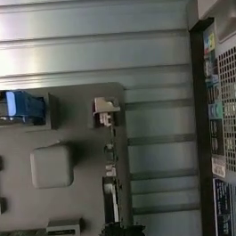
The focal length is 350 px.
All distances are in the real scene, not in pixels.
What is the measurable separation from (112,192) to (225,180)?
117mm

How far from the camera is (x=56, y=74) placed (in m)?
0.397

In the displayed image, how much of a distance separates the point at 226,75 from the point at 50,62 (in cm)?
19.0

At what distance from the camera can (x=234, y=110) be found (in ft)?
1.047

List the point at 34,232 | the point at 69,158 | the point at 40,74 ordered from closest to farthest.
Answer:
the point at 69,158 → the point at 34,232 → the point at 40,74

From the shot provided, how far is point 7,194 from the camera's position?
1.257ft

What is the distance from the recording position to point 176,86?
15.84 inches

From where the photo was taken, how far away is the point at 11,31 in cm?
39.5

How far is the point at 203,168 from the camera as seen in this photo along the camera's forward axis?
38.7 centimetres

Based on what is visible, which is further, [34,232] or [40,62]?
[40,62]

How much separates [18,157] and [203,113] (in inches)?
8.25

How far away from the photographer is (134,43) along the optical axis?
0.401 m

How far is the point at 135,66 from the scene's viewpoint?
0.401 meters

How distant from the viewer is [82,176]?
0.390 m

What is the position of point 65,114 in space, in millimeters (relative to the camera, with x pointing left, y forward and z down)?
(59, 390, -4)

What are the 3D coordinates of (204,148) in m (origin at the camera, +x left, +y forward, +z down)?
(-0.094, 0.387, 0.034)

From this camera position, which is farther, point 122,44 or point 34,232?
point 122,44

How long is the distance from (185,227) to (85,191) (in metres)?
0.123

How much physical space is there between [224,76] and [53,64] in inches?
7.26

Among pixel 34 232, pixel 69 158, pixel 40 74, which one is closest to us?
pixel 69 158

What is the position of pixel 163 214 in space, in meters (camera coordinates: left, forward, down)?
(-0.052, 0.399, 0.111)

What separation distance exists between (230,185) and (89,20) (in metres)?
0.242
